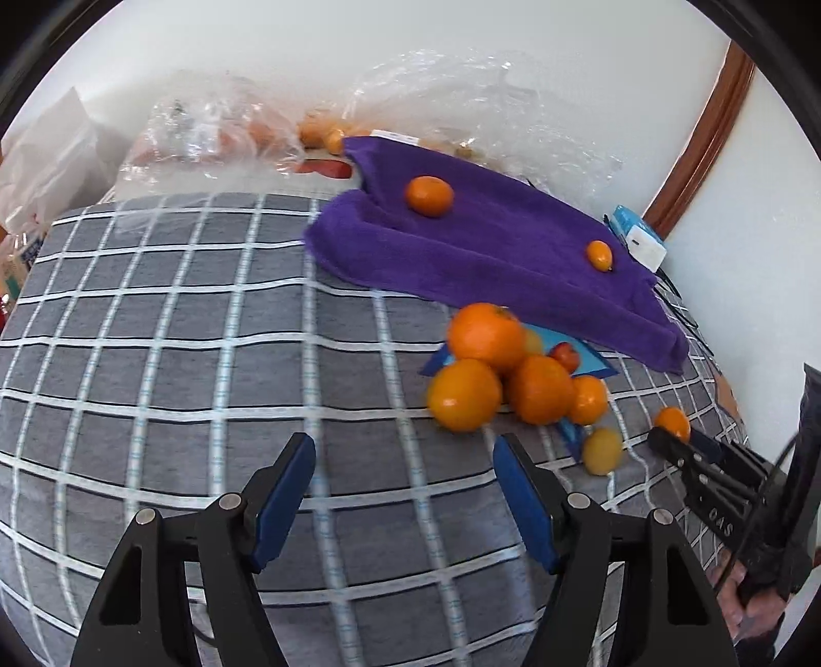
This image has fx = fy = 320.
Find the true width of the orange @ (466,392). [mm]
34 millimeters
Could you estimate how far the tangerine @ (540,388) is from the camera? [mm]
151 millimeters
